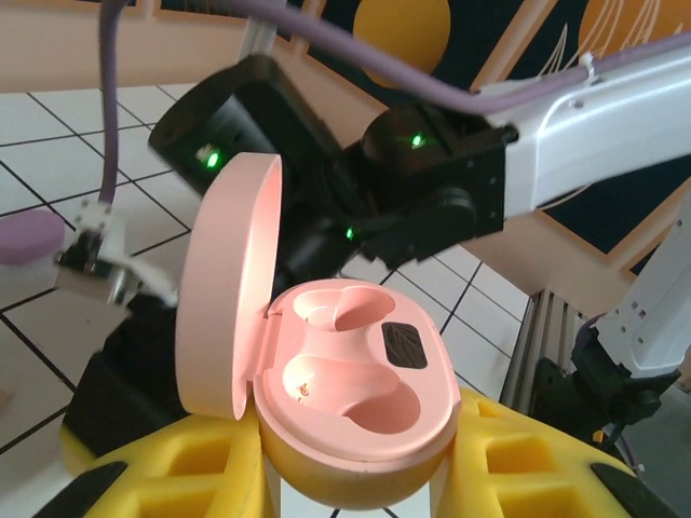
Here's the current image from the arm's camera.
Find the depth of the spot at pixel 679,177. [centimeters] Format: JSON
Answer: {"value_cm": 62.8}
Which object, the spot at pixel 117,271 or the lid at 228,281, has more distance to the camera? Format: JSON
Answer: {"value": "spot at pixel 117,271"}
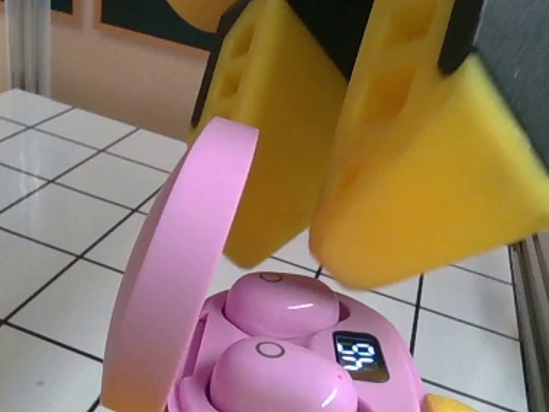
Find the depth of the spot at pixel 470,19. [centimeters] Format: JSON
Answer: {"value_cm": 8.2}
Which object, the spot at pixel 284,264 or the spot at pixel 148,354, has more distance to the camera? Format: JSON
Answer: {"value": "spot at pixel 284,264"}
